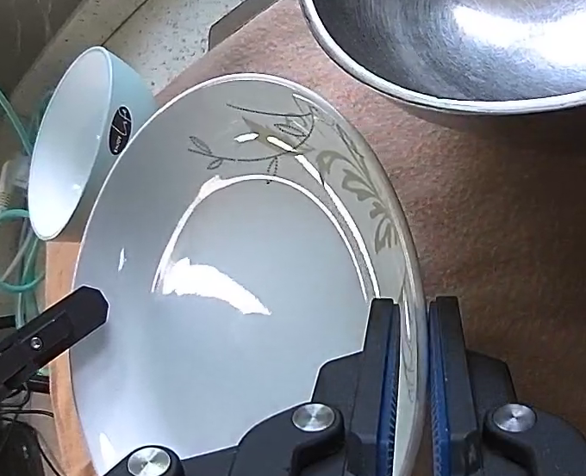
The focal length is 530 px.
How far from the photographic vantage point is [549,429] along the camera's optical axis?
0.073 meters

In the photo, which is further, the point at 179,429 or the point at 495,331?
the point at 179,429

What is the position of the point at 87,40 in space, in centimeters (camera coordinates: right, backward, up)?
(-22.0, -49.3, 19.2)

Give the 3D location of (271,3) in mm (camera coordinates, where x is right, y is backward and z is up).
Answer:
(-18, -308, 144)

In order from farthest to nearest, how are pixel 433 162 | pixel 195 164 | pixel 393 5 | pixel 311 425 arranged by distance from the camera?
pixel 195 164 → pixel 433 162 → pixel 393 5 → pixel 311 425

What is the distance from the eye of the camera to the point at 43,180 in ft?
1.011

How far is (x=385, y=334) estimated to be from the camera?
0.105 meters

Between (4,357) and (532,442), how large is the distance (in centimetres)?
18.5

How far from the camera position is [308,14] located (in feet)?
0.404

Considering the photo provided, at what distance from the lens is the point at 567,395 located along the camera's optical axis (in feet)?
0.436

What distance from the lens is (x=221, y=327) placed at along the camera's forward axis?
0.202m

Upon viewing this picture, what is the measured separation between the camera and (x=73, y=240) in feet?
0.893

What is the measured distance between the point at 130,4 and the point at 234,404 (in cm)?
39.7

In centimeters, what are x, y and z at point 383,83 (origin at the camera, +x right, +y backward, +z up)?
(1.8, -10.2, 3.1)

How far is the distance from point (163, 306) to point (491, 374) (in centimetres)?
16.4

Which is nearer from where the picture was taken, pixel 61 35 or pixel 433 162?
pixel 433 162

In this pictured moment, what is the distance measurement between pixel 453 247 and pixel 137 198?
13.3 centimetres

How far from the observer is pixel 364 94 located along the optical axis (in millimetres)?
202

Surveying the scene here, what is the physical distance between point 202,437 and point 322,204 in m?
0.109

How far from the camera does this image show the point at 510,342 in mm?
147

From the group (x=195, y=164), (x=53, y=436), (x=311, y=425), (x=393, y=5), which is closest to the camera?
(x=311, y=425)

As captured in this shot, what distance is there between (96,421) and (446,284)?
0.166 meters

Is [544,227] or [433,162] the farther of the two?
[433,162]
